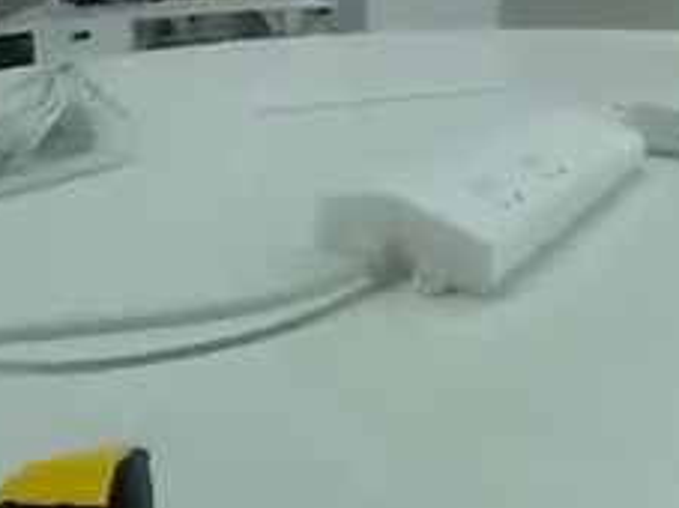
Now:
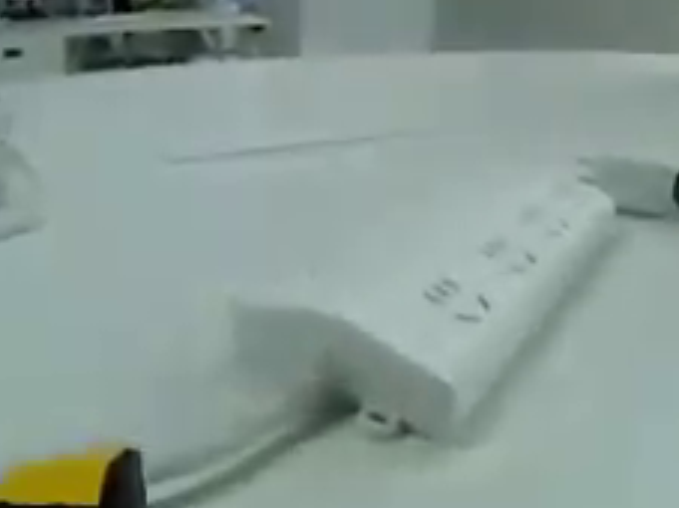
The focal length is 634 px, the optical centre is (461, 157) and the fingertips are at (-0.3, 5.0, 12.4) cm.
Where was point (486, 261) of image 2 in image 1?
[523, 168]
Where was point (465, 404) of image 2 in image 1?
[500, 266]
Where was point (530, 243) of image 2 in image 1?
[564, 159]
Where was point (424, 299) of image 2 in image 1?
[470, 190]
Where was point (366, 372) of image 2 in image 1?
[421, 241]
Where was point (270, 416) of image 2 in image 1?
[342, 274]
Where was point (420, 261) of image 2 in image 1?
[467, 166]
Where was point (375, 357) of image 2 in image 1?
[429, 228]
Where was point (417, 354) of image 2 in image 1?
[463, 223]
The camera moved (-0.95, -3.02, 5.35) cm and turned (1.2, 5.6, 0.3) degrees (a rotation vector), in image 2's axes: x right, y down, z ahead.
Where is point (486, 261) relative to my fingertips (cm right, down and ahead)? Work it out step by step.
In image 1: (523, 168)
Lens distortion: small
Without the rotation = (523, 168) rotated by (-1.2, -5.6, -0.3) degrees = (461, 181)
Parallax in y = 181 − 261 = -80 px
Pixels from centre = 181 − 157 = 24 px
Depth = (focal length × move down − pixels from centre × move ahead) ÷ parallax = (634 × (-3.02) − 24 × 5.35) ÷ (-80) = (-1914.68 − 128.4) ÷ (-80) = -2043.08 ÷ (-80) = 25.5 cm
Right of the camera = (x − centre x) × depth ÷ focal length = (486 − 461) × 25.5 ÷ 634 = 1.0 cm
Down from the camera = (y − centre y) × depth ÷ focal length = (261 − 157) × 25.5 ÷ 634 = 4.2 cm
Offset = (right, down, depth) − fingertips = (1.0, 4.2, 25.5) − (-0.3, 5.0, 12.4) = (1.3, -0.8, 13.1) cm
Would the fingertips close on that exact spot? no
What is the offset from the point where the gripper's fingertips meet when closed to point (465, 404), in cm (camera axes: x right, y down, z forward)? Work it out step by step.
In image 1: (500, 266)
Lens distortion: too large to triangulate
Depth ≈ 18.7 cm
Right of the camera ≈ 0.1 cm
Down from the camera ≈ 7.7 cm
Offset = (right, down, depth) − fingertips = (0.1, 7.7, 18.7) − (-0.3, 5.0, 12.4) = (0.4, 2.7, 6.3) cm
Would the fingertips close on that exact spot? no
